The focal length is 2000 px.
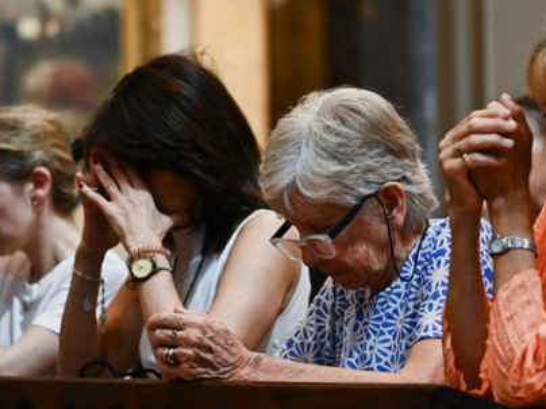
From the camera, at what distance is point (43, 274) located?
739 centimetres

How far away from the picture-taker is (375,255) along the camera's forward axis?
15.7ft

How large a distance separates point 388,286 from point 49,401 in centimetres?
94

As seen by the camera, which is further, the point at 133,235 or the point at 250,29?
the point at 250,29

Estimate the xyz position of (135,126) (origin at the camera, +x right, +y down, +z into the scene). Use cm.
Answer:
(-39, -23, 577)

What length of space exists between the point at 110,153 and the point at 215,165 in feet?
1.03

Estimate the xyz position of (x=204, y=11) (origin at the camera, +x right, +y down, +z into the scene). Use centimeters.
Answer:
(-54, -153, 1588)

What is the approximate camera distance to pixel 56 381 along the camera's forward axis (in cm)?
442

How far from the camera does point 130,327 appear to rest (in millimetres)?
6418

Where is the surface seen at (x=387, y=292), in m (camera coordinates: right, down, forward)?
(0.28, 0.21, 4.88)

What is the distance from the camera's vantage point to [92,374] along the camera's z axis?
20.7ft

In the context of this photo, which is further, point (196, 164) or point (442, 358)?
point (196, 164)

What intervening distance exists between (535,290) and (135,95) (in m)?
2.40

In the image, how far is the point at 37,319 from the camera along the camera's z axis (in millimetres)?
6982

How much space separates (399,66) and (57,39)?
270cm

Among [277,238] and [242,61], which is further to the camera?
[242,61]

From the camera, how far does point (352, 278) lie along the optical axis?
4817 millimetres

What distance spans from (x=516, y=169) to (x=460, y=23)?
7.48 meters

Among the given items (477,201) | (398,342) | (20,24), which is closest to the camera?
(477,201)

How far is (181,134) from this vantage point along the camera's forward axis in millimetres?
5770

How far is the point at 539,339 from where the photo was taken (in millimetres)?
3503

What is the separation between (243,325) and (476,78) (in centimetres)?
617

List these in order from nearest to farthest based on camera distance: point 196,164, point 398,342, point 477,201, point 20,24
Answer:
1. point 477,201
2. point 398,342
3. point 196,164
4. point 20,24
